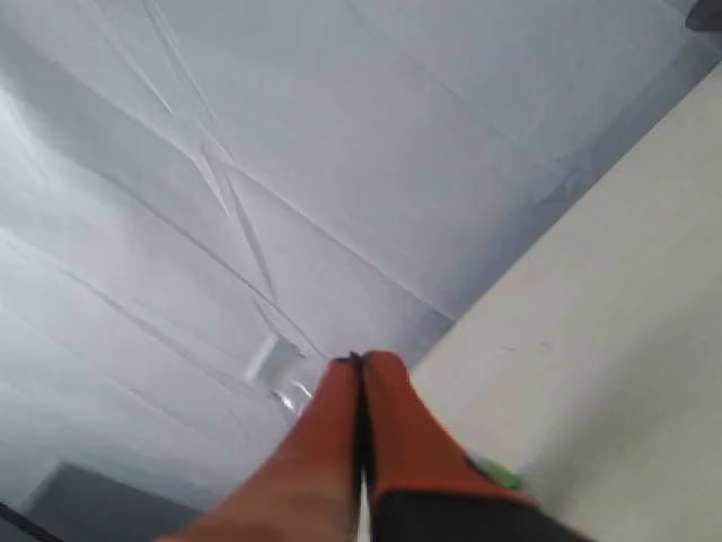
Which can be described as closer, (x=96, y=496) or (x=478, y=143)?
(x=478, y=143)

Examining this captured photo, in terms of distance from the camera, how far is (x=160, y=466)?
3.246 feet

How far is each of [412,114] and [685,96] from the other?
299 mm

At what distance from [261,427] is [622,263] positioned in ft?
2.13

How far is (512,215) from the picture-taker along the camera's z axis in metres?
0.74

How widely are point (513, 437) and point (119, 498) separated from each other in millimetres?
851

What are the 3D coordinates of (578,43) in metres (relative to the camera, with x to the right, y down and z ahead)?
(0.251, -0.235, 0.643)

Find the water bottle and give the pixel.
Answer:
(267, 363)

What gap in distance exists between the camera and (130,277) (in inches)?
32.87

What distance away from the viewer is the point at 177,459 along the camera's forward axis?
3.206 ft

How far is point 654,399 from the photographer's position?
37.9 centimetres

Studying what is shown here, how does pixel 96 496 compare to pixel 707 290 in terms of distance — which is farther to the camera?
pixel 96 496

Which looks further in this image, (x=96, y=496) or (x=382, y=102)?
(x=96, y=496)

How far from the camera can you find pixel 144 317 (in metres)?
0.86

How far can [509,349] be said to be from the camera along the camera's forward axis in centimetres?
57.7

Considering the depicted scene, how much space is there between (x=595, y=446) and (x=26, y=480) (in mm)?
1060

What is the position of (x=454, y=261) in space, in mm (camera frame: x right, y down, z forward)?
(131, 18, 771)

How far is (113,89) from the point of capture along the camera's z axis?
0.72 metres
